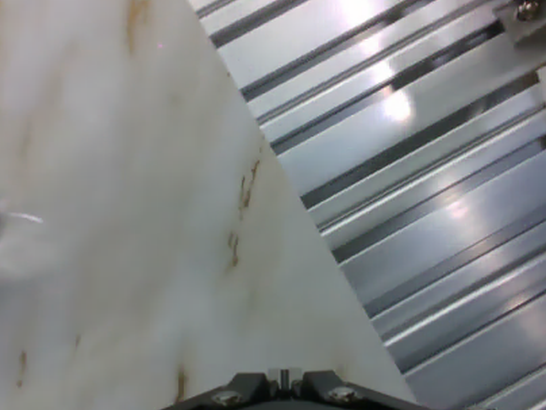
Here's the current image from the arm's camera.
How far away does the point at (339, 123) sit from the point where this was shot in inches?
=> 15.7
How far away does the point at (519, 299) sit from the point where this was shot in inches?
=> 15.3
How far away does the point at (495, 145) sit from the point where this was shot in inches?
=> 15.6
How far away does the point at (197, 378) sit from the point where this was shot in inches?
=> 15.1
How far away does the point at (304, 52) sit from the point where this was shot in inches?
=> 15.9
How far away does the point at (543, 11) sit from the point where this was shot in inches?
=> 15.7
